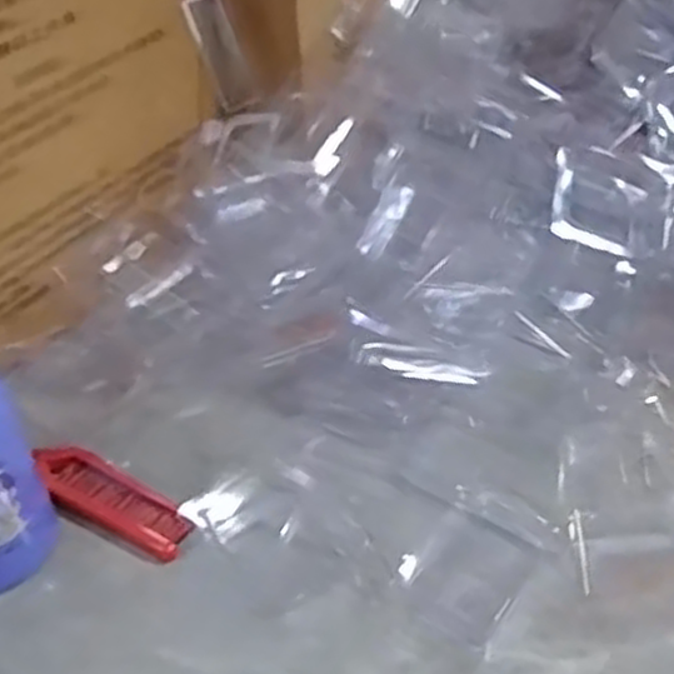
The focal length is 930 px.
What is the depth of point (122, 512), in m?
0.504
